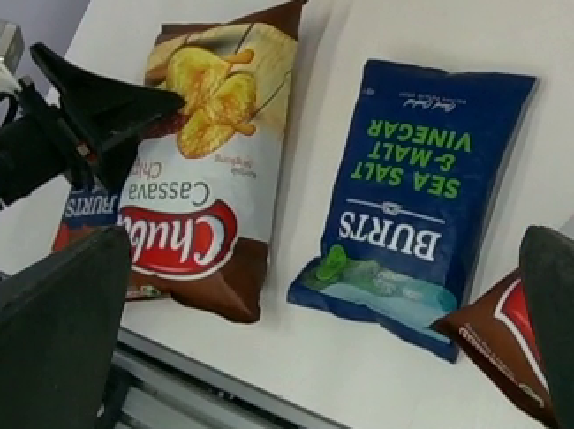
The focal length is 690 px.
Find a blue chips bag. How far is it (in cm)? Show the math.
Pixel: (431, 129)
Endpoints: (373, 321), (445, 73)
Size in the image = sqrt((445 - 373)**2 + (321 - 73)**2) = 258 px
Actual size ~ 18.1 cm
Depth = focal length * actual size / size in the image = 690 * 18.1 / 258 = 48.4 cm
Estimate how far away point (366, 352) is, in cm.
47.5
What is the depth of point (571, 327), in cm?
11.7
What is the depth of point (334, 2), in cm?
63.4
